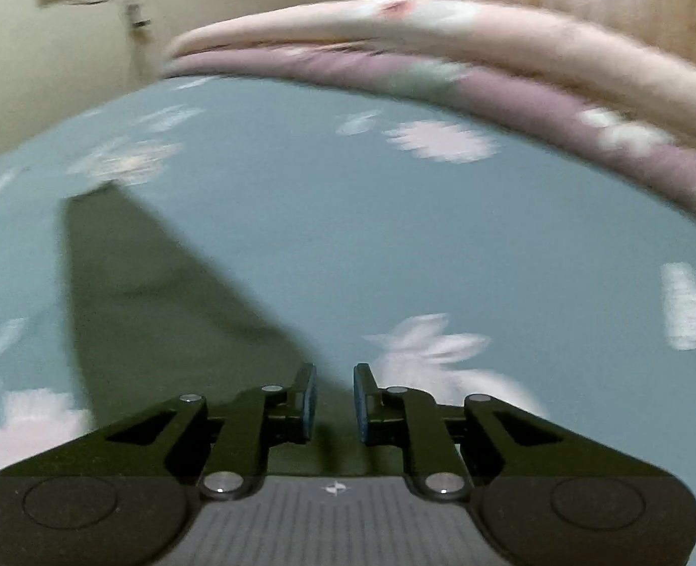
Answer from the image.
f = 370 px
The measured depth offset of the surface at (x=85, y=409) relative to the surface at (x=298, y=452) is 3.7 centimeters.
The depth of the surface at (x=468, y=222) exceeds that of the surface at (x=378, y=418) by 25.1 centimeters.
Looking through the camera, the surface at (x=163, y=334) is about 24.0 centimeters away.
